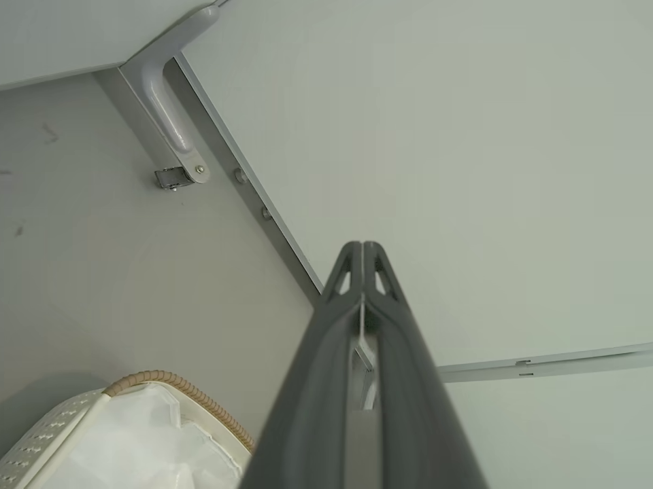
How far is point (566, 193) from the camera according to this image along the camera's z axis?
20.89 inches

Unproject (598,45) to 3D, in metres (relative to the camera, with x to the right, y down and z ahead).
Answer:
(0.369, -0.271, 0.402)

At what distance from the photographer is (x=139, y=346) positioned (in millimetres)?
504

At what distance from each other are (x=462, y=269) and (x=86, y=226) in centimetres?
65.8

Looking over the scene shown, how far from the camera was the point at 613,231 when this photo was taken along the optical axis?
0.542 metres

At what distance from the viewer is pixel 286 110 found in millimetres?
591

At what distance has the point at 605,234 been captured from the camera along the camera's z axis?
551 millimetres

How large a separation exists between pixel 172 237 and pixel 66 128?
0.706 ft

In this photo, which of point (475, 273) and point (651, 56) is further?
point (475, 273)

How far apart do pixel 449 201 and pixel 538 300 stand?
309 millimetres

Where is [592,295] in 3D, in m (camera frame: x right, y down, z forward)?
(0.544, 0.106, 0.632)

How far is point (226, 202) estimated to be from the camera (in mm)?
718

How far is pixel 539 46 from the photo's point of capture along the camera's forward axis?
16.73 inches

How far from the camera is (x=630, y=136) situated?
0.451 m

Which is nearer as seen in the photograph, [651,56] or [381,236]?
[651,56]

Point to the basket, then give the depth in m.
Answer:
(132, 382), 0.341 m

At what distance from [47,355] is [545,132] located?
0.746 metres

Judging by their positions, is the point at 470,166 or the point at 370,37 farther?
the point at 470,166
